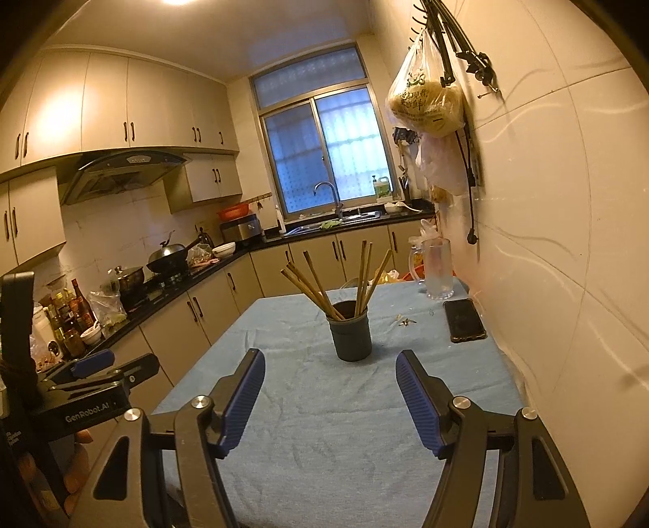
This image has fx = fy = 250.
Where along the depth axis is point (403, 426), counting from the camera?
approx. 0.305 m

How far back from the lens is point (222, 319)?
approx. 1.524 m

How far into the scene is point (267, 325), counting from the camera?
approx. 0.694 m

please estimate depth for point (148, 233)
approx. 1.483 m

